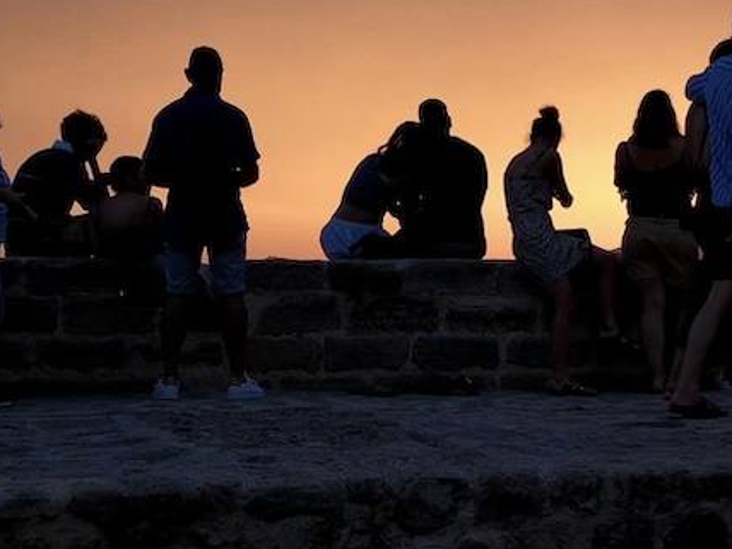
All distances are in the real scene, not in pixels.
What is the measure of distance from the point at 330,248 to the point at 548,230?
4.69 ft

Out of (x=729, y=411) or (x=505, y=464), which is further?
(x=729, y=411)

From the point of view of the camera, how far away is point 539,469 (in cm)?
452

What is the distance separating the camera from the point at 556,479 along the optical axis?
4.48 metres

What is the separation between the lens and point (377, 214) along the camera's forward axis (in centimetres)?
899

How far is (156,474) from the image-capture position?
14.4ft

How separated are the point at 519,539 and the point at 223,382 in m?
4.02

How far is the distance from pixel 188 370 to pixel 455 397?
4.97ft

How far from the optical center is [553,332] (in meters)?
8.21

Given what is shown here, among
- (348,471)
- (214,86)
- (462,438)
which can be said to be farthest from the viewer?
(214,86)

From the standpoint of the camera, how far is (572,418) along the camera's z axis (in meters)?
6.52

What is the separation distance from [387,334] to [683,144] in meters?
2.19

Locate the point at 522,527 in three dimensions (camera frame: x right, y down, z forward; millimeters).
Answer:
(479, 774, 4436)

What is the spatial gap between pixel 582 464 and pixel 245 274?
12.0 feet

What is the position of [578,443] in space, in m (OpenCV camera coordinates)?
(0.78, 0.62, 5.32)

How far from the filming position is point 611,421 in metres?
6.25

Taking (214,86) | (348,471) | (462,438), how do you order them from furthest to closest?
(214,86) → (462,438) → (348,471)

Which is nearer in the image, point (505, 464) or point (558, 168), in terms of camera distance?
point (505, 464)

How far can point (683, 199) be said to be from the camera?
790 centimetres

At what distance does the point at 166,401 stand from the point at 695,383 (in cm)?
286

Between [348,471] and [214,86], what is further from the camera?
[214,86]

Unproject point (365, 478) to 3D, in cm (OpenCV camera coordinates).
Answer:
(0, 61, 436)

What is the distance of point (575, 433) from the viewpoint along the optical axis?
18.7 feet
